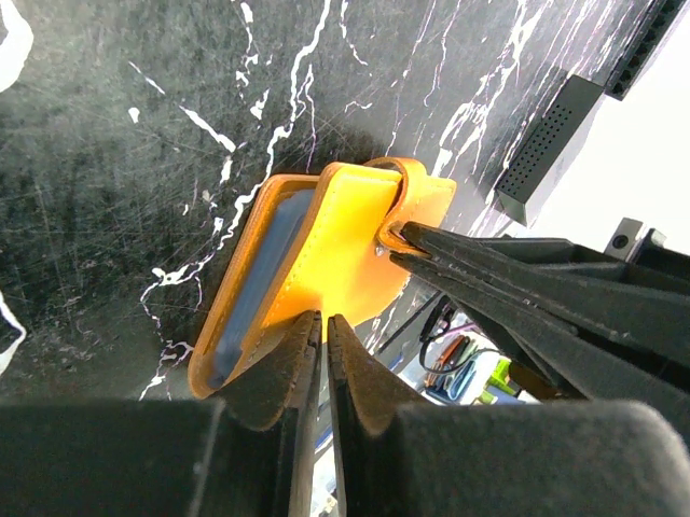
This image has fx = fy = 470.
Point (682, 226) to the dark perforated block at (550, 134), how far? My estimate is 44.1 centimeters.
The pale blue sleeve at (256, 281) to the card holder at (346, 242), how far? My estimate is 2.8 centimeters.
Point (157, 337) to point (60, 86), how far? My estimate is 7.0 centimeters.
Point (93, 364) to point (429, 433), how far? My estimate is 9.4 centimeters.
Point (411, 117) to point (202, 119), how far? My estimate is 9.3 centimeters.
